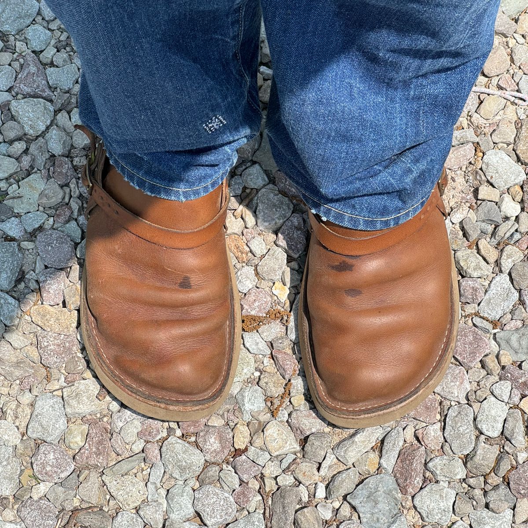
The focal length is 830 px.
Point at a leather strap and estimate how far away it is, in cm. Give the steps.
Position in the image: (135, 220)
Edges: (82, 174), (207, 241)
Span in the image = √((207 − 82)² + (241 − 174)²) = 142 px
True span ≈ 10.4 cm
Distance = focal length × true span / span in the image = 830 × 10.4 / 142 = 60.8 cm
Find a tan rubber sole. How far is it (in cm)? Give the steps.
Position in the image: (166, 409)
Edges: (102, 382), (238, 353)
Span in the image = √((238 − 102)² + (382 − 353)²) = 139 px
True span ≈ 10.5 cm
Distance = focal length × true span / span in the image = 830 × 10.5 / 139 = 62.7 cm
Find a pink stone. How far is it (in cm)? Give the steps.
Position in the image: (409, 469)
Edges: (406, 494), (414, 444)
Span in the image = √((414 − 406)² + (494 − 444)²) = 51 px
True span ≈ 3.9 cm
Distance = focal length × true span / span in the image = 830 × 3.9 / 51 = 63.5 cm
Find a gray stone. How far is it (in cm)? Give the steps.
Position in the image: (460, 429)
Edges: (459, 405), (461, 454)
Span in the image = √((461 − 459)² + (454 − 405)²) = 49 px
True span ≈ 3.8 cm
Distance = focal length × true span / span in the image = 830 × 3.8 / 49 = 64.4 cm
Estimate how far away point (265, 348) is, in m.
0.67
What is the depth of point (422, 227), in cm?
62.0
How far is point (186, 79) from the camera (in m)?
0.50
